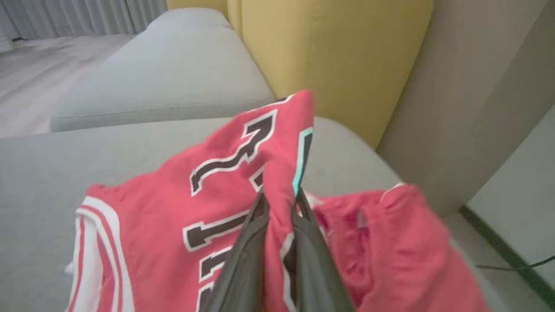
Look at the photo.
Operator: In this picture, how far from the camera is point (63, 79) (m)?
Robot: 1.475
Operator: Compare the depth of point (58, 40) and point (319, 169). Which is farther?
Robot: point (58, 40)
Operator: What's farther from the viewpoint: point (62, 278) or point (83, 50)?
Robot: point (83, 50)
